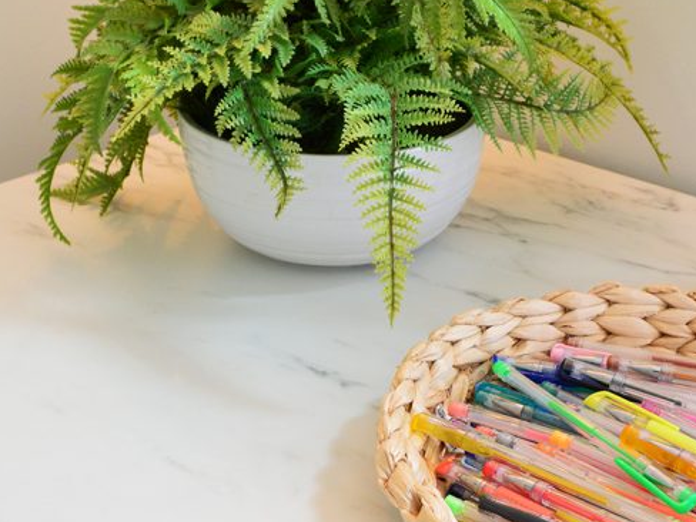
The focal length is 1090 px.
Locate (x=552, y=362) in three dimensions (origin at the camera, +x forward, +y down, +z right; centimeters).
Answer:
(66, 6, 13)

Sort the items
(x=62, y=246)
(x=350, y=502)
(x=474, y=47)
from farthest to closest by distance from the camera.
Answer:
(x=62, y=246), (x=474, y=47), (x=350, y=502)

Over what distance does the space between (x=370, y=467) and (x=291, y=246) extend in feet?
0.69

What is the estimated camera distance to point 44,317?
776 millimetres

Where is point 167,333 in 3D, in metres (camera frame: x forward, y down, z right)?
(0.75, 0.05, -0.12)

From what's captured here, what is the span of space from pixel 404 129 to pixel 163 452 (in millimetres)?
243

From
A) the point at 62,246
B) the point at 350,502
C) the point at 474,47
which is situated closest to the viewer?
the point at 350,502

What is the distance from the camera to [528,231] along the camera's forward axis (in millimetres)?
861

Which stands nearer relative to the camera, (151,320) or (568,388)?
(568,388)

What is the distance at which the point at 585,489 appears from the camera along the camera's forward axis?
21.8 inches

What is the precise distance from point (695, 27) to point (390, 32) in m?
0.30

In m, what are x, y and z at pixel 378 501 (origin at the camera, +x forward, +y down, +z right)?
(0.59, 0.13, 0.02)

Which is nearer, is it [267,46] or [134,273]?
[267,46]

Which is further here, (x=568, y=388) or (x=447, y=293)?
(x=447, y=293)

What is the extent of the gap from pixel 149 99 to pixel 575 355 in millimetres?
299

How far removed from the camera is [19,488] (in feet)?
2.02

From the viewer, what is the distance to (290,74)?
2.35 ft

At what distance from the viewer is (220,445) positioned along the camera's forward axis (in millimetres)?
642

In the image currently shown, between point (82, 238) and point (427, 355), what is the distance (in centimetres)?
36

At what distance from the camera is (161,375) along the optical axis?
0.71m

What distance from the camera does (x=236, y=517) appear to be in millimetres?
586

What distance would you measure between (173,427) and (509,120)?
305 millimetres

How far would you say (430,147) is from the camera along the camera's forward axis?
0.69 metres
